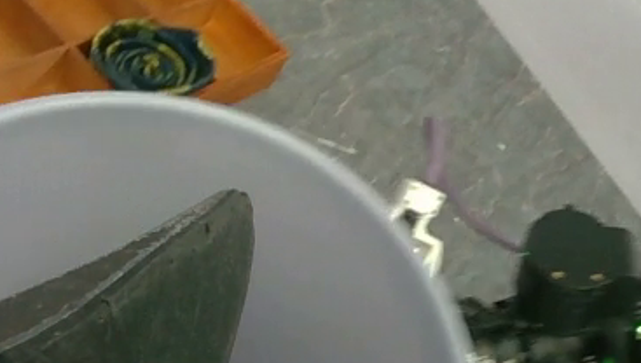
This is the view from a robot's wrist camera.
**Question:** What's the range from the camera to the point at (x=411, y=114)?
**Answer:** The camera is 82.7 centimetres from the point at (x=411, y=114).

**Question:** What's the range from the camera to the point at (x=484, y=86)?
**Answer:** The camera is 91.7 centimetres from the point at (x=484, y=86).

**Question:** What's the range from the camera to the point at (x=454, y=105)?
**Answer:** The camera is 87.0 centimetres from the point at (x=454, y=105).

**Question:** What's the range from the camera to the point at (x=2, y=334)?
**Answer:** The camera is 8.9 centimetres from the point at (x=2, y=334).

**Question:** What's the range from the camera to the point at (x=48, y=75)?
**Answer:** The camera is 64.0 centimetres from the point at (x=48, y=75).

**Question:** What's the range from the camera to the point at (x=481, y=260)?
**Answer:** The camera is 74.5 centimetres from the point at (x=481, y=260).

